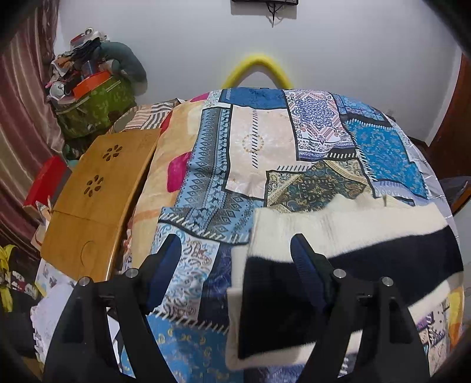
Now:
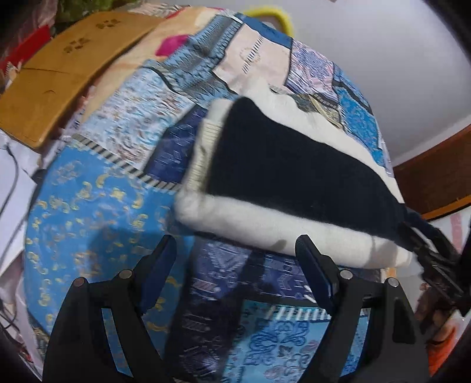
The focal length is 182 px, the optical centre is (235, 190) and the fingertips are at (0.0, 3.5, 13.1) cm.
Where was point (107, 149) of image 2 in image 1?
[166, 312]
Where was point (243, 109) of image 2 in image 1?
[254, 270]
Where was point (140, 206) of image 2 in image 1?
[205, 342]
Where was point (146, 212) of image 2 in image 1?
[210, 345]
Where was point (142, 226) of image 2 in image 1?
[209, 354]
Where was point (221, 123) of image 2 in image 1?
[240, 289]
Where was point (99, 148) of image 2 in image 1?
[160, 313]
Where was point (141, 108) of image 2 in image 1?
[177, 273]
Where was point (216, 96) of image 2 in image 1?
[237, 218]
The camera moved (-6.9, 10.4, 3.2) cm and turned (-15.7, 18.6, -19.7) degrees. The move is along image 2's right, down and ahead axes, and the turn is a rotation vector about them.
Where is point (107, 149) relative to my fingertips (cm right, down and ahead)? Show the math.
Match in image 1: (166, 312)
Lens distortion: too large to triangulate
Estimated depth ≈ 14.5 cm
Right of the camera ≈ -12.8 cm
Down from the camera ≈ -4.1 cm
Offset = (right, down, depth) - fingertips = (-12.8, -4.1, 14.5) - (0.0, 3.5, 13.1) = (-12.8, -7.6, 1.4) cm
Between the fingers? no
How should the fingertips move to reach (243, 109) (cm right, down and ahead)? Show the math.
Match in image 1: (254, 270)
Lens distortion: too large to triangulate
Estimated depth ≈ 15.4 cm
Right of the camera ≈ 0.7 cm
Down from the camera ≈ -7.4 cm
Offset = (right, down, depth) - fingertips = (0.7, -7.4, 15.4) - (0.0, 3.5, 13.1) = (0.7, -10.9, 2.3) cm
Between the fingers? no
